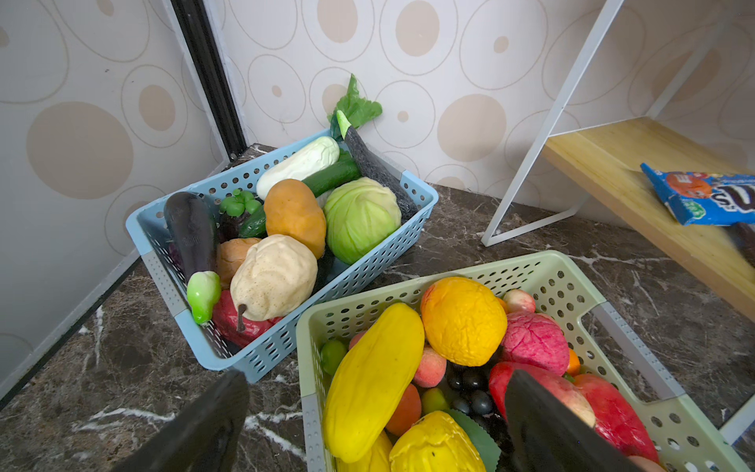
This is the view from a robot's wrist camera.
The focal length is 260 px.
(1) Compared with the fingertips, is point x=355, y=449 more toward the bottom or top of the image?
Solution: Bottom
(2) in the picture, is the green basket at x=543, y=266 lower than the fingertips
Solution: No
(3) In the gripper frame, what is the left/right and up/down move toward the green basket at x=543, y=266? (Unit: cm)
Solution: Right: 19.8 centimeters and down: 7.6 centimeters
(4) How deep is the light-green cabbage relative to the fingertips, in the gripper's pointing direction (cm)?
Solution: 19.8 centimeters
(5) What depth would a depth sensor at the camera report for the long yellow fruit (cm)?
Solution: 19.6 centimeters
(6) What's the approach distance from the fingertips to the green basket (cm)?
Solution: 19.3 centimeters
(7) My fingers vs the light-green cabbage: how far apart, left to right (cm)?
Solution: Left: 0.9 centimeters
